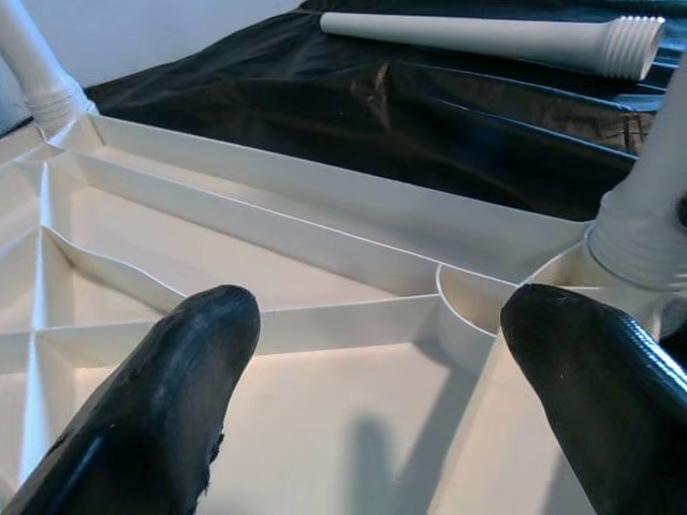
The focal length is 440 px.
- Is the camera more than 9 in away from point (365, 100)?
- yes
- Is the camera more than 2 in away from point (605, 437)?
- yes
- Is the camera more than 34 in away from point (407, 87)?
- no
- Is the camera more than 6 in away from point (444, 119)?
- yes
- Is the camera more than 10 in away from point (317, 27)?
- yes
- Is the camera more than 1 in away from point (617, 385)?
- yes
